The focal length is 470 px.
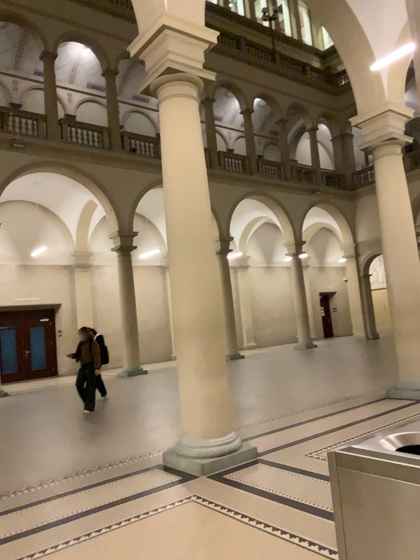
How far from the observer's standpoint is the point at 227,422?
488 centimetres

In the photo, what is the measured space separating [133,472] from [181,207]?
2703 mm

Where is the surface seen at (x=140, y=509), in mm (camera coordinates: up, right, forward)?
(-1861, -545, 3680)

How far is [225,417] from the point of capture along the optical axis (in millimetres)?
4840

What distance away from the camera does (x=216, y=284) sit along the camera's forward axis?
4922 mm

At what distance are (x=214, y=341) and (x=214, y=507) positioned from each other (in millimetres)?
1641

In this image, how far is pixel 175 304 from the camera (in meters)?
4.89

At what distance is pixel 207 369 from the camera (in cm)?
477

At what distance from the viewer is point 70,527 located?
3.47 metres

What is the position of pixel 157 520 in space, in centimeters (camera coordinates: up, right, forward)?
(-183, -38, 345)

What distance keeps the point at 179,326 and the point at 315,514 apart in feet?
7.22

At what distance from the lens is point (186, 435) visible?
16.2ft

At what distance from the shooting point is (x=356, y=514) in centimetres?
138

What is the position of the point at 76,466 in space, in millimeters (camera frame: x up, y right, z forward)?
(-1969, -1358, 4781)

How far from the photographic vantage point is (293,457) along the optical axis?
4617 mm
